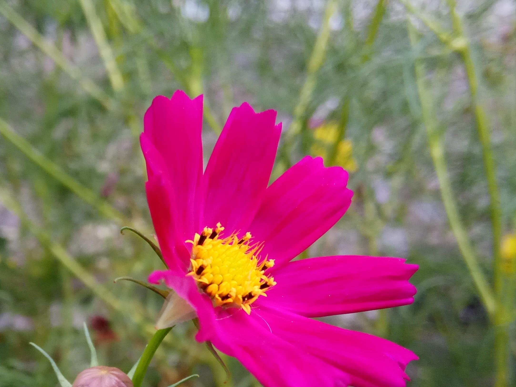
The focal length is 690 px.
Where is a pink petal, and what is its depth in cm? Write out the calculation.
Position in the image: (310, 354)
Endpoints: (199, 324), (408, 377)
Apparent span = √((408 − 199)² + (377 − 324)²) = 216 px
Actual span ≈ 3.3 cm
Distance = focal length × actual span ÷ apparent span = 690 × 3.3 ÷ 216 = 10.5 cm
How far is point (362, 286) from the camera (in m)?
0.119
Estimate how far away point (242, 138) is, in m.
0.126
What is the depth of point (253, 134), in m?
0.125
